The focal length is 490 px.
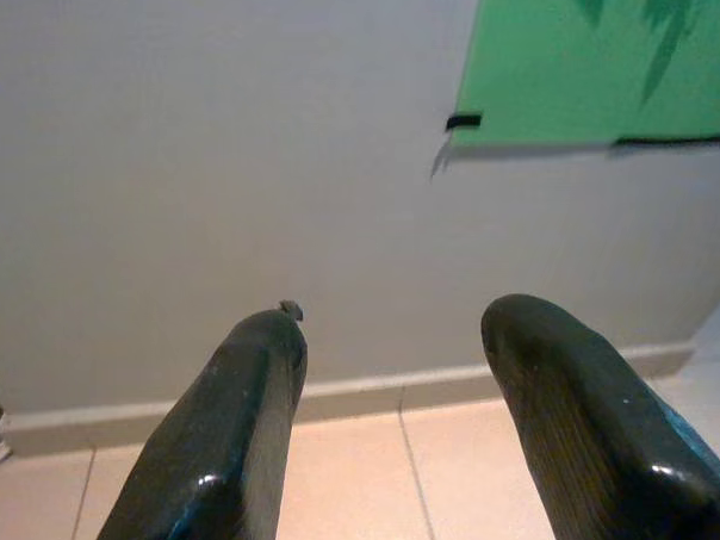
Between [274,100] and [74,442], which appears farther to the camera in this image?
[74,442]

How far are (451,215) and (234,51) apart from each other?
0.986 feet

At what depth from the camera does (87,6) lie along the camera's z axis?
382 millimetres

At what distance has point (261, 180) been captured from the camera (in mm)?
514

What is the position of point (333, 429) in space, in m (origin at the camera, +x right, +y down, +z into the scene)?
(-0.047, 0.281, 0.854)

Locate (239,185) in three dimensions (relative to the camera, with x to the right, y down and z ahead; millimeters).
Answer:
(-128, -90, 514)

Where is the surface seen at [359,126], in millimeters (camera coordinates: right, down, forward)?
(0, -143, 485)

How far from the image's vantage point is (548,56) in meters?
0.46

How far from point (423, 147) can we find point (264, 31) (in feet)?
0.64

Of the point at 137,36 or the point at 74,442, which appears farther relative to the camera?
the point at 74,442

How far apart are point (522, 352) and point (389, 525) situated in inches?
30.89

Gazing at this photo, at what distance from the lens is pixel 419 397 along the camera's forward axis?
0.87 m

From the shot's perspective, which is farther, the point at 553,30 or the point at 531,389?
the point at 553,30

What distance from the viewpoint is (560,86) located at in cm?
48.0

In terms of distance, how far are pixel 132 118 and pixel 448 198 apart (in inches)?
13.38

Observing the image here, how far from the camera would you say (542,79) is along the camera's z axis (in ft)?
1.55

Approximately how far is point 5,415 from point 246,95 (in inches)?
26.49

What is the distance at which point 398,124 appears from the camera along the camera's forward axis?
488mm

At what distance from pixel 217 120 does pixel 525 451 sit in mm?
446

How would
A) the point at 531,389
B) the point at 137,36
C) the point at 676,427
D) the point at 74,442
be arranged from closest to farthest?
the point at 676,427, the point at 531,389, the point at 137,36, the point at 74,442

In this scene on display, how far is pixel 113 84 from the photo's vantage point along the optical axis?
42.5 centimetres

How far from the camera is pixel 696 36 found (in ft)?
1.52

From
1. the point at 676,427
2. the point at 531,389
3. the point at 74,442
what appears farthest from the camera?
the point at 74,442
